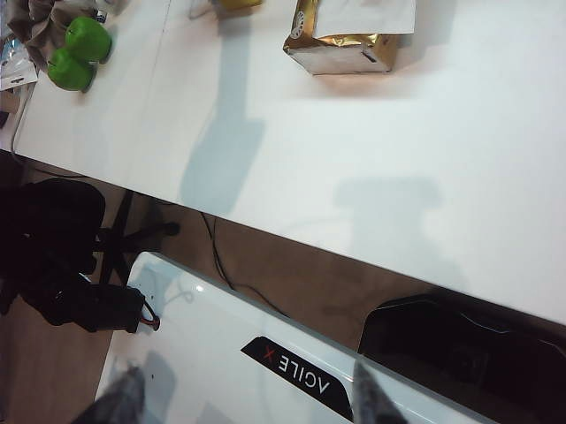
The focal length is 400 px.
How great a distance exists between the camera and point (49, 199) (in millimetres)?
1740

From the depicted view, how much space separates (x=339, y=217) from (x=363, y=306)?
2.994 ft

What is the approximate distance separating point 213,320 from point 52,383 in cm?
279.8

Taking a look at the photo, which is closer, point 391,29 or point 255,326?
point 391,29

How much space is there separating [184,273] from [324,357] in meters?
0.25

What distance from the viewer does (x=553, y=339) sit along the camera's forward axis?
834 mm

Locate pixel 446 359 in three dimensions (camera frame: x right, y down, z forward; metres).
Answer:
(0.347, 0.328, 0.888)

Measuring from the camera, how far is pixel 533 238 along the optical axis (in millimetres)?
281

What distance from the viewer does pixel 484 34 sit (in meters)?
0.32

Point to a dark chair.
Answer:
(53, 239)

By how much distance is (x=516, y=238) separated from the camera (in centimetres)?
28.8

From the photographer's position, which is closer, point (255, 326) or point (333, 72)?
point (333, 72)

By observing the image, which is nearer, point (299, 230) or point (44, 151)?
point (299, 230)

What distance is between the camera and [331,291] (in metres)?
1.32

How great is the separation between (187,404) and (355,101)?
40.9 cm

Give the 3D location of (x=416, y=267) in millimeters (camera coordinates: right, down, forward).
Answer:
(106, 47, 332)

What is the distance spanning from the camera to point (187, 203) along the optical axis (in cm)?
55.7

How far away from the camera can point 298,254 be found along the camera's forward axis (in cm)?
143.0
